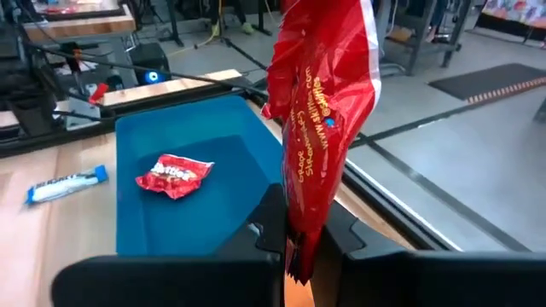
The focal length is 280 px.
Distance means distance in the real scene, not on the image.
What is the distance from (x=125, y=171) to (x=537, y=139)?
104.02 inches

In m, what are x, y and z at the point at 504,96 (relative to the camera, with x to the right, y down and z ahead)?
(2.131, -0.499, 2.514)

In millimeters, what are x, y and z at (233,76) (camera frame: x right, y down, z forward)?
(-95, -185, 685)

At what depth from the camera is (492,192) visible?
1546 mm

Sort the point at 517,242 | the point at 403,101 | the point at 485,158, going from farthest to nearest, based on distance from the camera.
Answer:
the point at 403,101 > the point at 485,158 > the point at 517,242

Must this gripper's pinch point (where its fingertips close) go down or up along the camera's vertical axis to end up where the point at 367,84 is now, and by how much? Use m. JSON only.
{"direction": "up", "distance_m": 0.035}

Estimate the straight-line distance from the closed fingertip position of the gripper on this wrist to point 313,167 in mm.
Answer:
42

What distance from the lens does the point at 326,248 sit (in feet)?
0.233

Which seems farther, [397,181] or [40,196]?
[397,181]

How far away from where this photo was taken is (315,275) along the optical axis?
81 millimetres

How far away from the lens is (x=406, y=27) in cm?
272.5

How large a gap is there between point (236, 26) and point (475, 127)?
11.603 feet

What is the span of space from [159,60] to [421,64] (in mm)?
2848

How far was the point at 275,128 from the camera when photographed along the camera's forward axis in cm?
49.0

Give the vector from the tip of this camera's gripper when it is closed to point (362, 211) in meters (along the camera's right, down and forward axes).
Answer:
(0.099, 0.054, 0.227)

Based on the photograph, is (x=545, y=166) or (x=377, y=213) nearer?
(x=377, y=213)

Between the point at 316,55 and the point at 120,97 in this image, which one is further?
the point at 120,97

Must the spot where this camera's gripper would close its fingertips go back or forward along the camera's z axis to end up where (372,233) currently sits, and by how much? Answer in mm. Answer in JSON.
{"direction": "back", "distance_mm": 41}

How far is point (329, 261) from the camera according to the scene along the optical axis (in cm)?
6.9

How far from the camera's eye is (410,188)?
5.123 ft

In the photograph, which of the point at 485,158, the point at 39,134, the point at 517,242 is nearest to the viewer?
the point at 39,134

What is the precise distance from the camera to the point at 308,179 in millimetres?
71

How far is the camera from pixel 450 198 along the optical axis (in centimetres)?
150.6

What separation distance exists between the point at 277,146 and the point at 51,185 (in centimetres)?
29.8

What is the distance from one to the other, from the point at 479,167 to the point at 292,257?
2089 mm

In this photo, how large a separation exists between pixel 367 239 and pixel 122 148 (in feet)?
1.185

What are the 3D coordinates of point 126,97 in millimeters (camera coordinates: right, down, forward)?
(-313, -116, 596)
